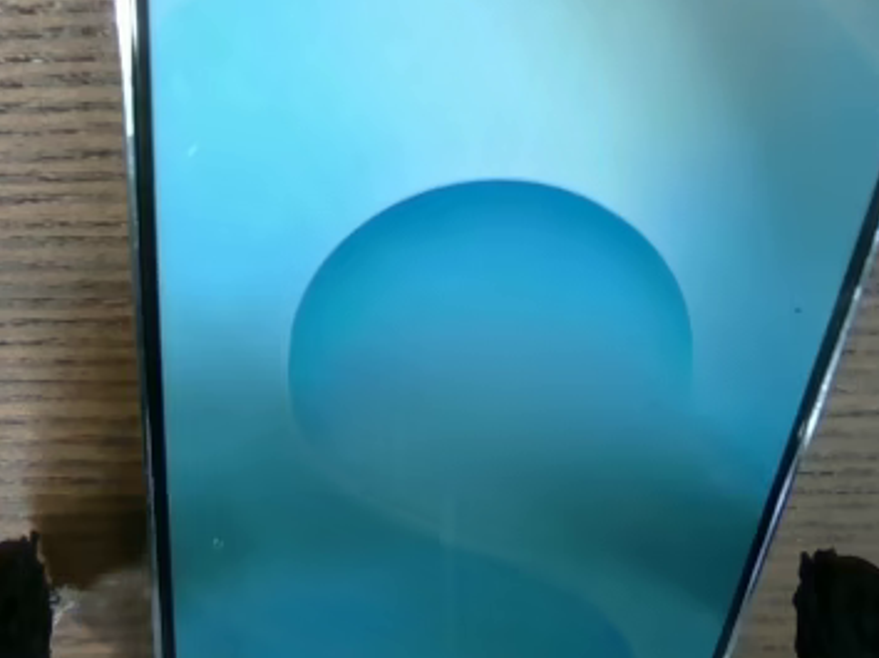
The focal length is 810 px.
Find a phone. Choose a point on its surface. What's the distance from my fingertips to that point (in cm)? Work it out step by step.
Where the fingertips would meet: at (433, 592), depth ≈ 9.5 cm
Phone: at (530, 90), depth ≈ 7.2 cm
Ahead = object depth − fingertip depth = 7.2 − 9.5 = -2.3 cm
Right of the fingertips ≈ 0.9 cm
Down from the fingertips ≈ -5.3 cm
Total distance = √(ahead² + right² + down²) = √((-2.3)² + 0.9² + (-5.3)²) = 5.8 cm
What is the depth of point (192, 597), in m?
0.094
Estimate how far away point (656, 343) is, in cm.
8.2
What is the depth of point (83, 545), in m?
0.099
